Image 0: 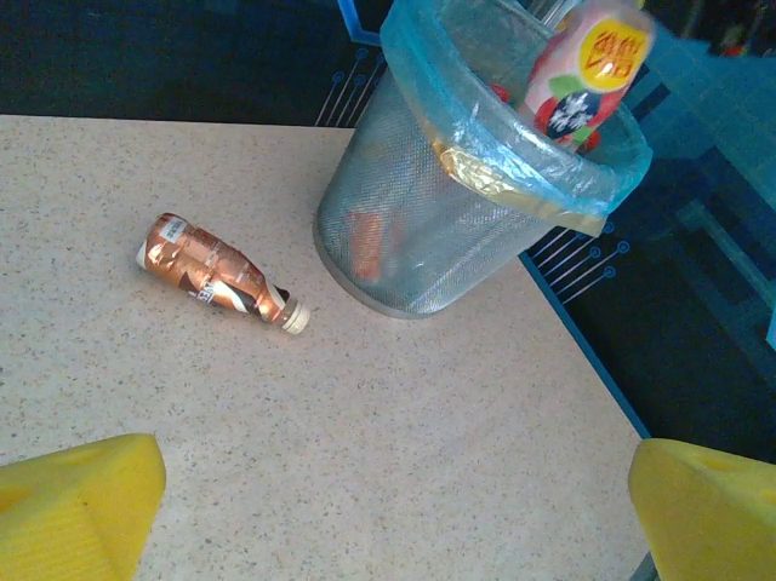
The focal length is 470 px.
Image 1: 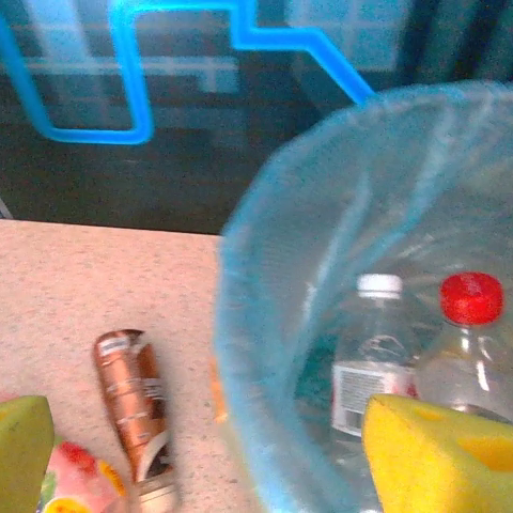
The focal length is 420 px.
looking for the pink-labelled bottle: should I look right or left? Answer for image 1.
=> right
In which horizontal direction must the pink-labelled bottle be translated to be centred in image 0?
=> left
